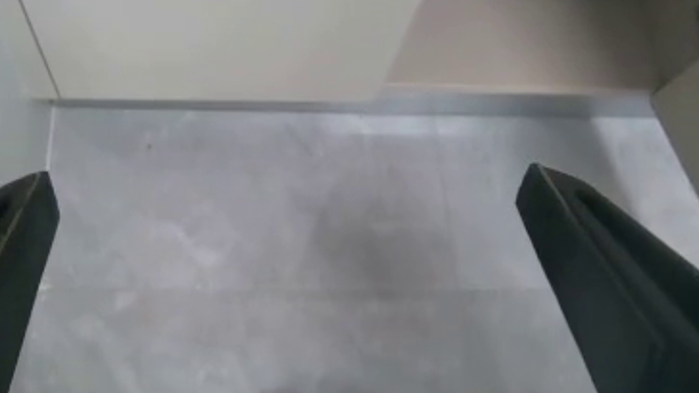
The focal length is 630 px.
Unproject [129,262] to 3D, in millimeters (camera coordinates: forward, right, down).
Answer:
(791, -289, 87)

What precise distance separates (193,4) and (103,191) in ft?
1.086

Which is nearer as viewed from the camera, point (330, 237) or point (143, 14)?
point (143, 14)

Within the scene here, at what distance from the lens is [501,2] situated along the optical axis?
898 millimetres

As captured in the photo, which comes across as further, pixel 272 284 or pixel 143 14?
pixel 272 284

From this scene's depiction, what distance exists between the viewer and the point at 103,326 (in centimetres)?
75.1

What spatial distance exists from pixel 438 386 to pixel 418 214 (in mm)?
235

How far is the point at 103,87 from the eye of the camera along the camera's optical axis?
0.722 meters

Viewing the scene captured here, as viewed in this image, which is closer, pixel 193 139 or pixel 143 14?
pixel 143 14

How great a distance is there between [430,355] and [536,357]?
0.143m

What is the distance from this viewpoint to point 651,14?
0.919 m

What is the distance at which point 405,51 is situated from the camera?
844 millimetres

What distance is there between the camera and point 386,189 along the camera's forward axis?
91.6cm

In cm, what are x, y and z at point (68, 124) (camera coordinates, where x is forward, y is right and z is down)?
(83.4, -39.4, -10.3)

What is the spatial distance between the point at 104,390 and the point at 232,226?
0.268m

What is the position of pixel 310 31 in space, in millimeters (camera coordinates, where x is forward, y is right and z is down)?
(678, -43, -175)

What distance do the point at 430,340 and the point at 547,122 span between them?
39.0 centimetres

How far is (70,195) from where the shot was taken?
0.797 meters

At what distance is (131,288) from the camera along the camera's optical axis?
0.779 m

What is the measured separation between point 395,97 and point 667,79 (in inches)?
13.69

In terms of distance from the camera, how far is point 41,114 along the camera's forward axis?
2.502ft
